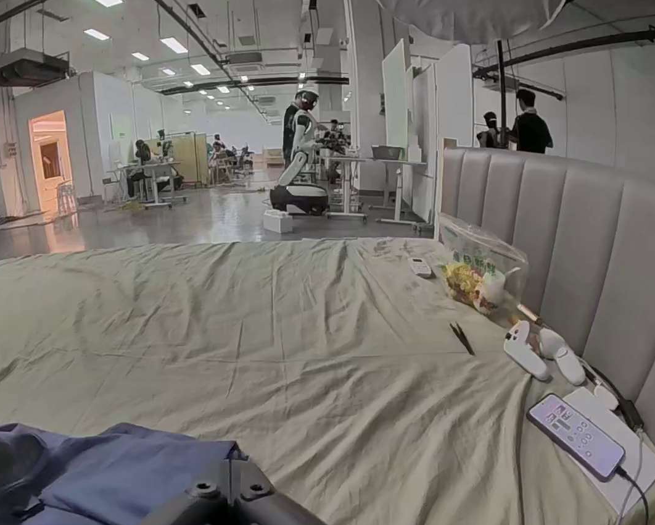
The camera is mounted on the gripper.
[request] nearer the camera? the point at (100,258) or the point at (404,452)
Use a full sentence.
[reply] Weighing the point at (100,258) against the point at (404,452) for camera distance, the nearer is the point at (404,452).
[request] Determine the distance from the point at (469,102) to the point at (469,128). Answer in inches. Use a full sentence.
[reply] The real-world distance between the point at (469,102) and the point at (469,128) is approximately 8 inches.
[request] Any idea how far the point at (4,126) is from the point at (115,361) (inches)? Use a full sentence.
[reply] The straight-line distance between the point at (4,126) and the point at (115,361) is 332 inches.
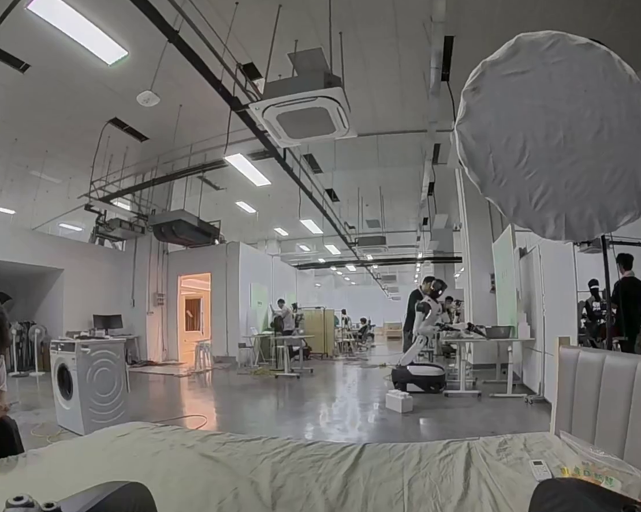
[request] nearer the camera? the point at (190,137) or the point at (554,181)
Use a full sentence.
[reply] Weighing the point at (190,137) against the point at (554,181) for camera distance, the nearer is the point at (554,181).
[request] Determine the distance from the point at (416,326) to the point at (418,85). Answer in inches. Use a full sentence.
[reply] The real-world distance between the point at (416,326) and the point at (418,85) is approximately 172 inches.
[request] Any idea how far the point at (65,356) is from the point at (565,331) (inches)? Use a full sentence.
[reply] The straight-line distance between the point at (65,356) and the point at (565,331) is 177 inches.
